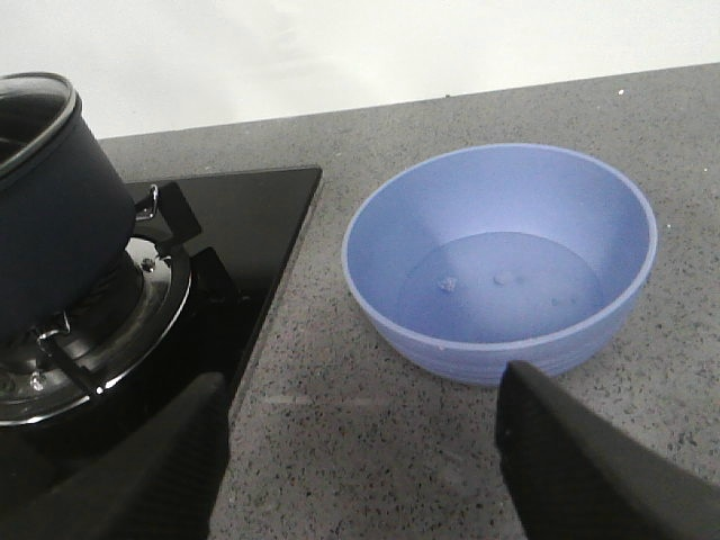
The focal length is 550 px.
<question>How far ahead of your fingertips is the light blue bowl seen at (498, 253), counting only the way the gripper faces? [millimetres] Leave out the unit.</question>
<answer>212</answer>
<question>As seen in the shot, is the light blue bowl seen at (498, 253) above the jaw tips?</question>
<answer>Yep</answer>
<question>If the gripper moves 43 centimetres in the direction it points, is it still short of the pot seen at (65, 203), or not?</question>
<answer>Nope</answer>
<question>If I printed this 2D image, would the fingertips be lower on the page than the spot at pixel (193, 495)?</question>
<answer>Nope</answer>
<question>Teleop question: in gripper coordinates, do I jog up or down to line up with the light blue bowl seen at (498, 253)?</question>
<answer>down</answer>
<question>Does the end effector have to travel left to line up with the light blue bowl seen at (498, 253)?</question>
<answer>Nope</answer>
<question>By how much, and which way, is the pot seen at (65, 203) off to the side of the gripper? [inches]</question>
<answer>left: 6.3</answer>
